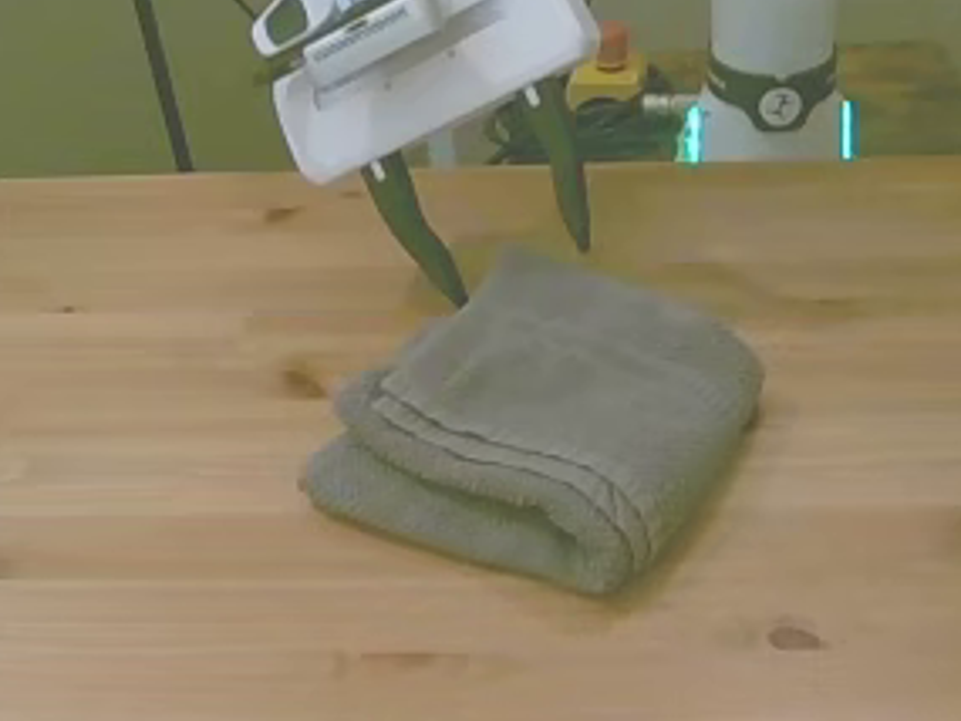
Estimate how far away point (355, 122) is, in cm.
78.5
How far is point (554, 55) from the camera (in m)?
0.74
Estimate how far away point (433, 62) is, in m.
0.76
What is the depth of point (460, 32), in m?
0.76
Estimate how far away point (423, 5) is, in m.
0.76
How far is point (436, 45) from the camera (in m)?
0.76
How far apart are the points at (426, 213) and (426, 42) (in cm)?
10.6
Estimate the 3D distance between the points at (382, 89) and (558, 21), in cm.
11.5
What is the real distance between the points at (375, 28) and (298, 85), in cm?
6.8
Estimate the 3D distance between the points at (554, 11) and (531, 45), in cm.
2.3
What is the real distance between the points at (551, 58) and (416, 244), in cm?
14.2
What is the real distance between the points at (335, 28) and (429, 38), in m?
0.06
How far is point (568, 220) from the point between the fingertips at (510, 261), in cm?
5.0
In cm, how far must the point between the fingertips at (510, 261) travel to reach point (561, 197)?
5.6
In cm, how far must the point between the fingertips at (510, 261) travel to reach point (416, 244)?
5.8
